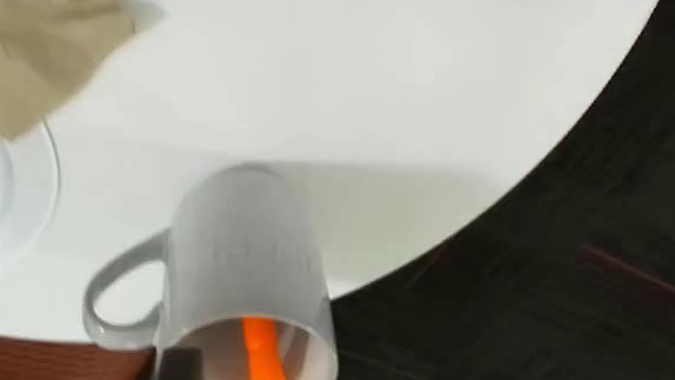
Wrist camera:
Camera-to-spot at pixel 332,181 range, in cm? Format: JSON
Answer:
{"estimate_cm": 49.8}
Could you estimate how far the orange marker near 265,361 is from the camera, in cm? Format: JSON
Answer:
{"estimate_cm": 44.5}
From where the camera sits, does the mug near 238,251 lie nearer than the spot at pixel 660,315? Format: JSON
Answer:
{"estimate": true}
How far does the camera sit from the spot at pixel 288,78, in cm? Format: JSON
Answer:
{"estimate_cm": 45.3}
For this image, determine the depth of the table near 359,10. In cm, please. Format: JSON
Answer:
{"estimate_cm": 43.5}
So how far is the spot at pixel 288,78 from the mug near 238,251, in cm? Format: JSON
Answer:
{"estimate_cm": 9.5}
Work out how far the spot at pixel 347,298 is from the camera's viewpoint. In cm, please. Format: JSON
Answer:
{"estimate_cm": 157.6}
